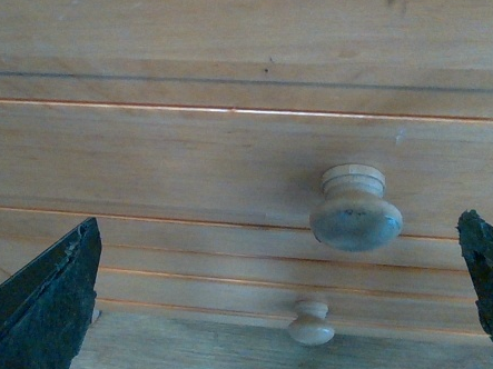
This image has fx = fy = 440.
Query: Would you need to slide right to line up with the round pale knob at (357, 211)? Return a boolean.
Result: True
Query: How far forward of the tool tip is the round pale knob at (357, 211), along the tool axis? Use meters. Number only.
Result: 0.017
